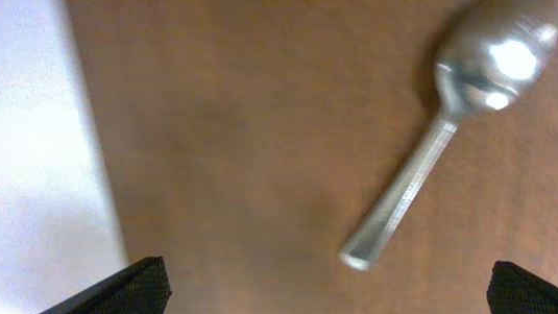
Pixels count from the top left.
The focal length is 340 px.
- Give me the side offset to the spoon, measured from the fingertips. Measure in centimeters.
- 8.1 cm right.
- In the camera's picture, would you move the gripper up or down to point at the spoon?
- Up.
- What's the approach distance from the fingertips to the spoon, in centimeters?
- 9.7 cm.
